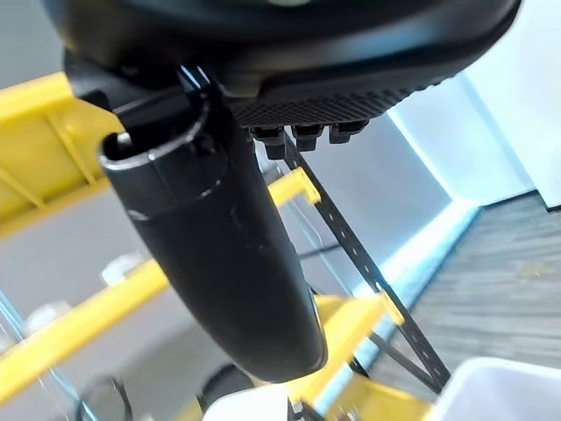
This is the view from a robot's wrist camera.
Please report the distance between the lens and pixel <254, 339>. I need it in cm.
Roughly 7.5 cm.
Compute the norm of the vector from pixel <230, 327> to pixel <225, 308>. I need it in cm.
Around 0.7 cm.
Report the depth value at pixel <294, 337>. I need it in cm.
Pixel <294, 337> sits about 7.9 cm away.
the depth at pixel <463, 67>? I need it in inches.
The camera is 2.0 in from pixel <463, 67>.
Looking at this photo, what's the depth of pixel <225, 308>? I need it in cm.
It's 6.7 cm away.
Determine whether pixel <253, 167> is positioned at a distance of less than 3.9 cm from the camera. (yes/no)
no
